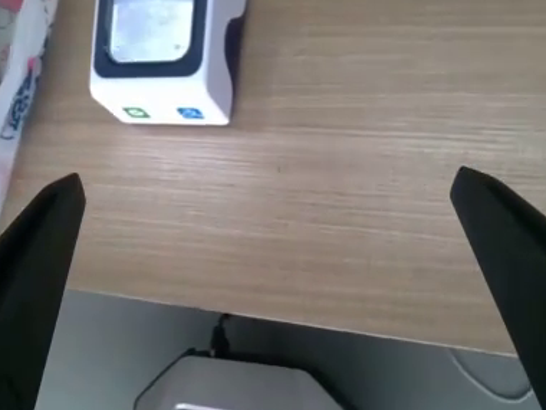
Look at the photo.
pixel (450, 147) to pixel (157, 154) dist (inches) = 8.1
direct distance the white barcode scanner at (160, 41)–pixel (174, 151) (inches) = 3.2
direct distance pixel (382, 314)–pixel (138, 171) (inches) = 8.0
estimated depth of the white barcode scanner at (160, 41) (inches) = 12.2
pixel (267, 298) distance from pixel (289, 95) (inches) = 5.7
